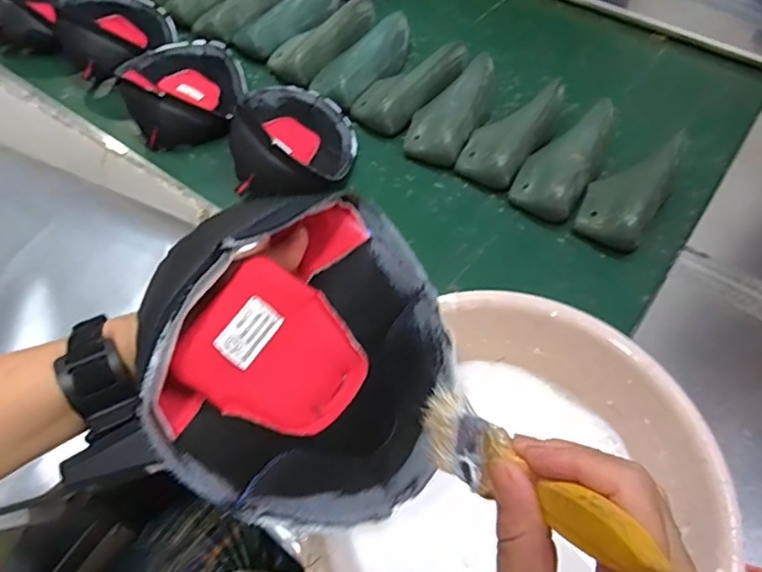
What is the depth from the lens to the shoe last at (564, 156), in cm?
75.2
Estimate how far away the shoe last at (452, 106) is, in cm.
82.7
